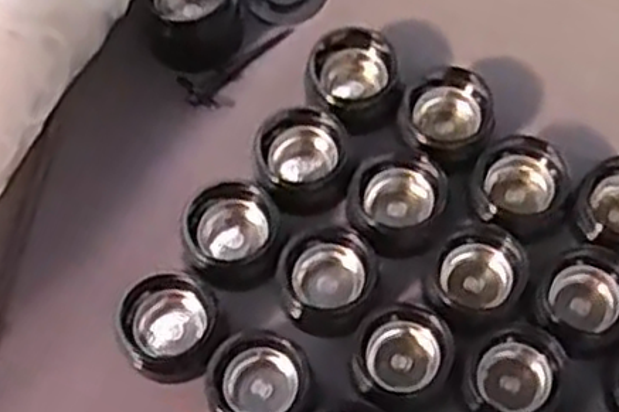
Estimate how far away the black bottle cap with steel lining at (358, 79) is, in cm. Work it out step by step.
Endpoints: (352, 27), (352, 132)
True size ~ 7.3 cm
Size in pixels = 132 - 27 = 105 px
Focal length ~ 930 px
Distance from the camera = focal length * true size / size in pixels = 930 * 7.3 / 105 = 64.7 cm
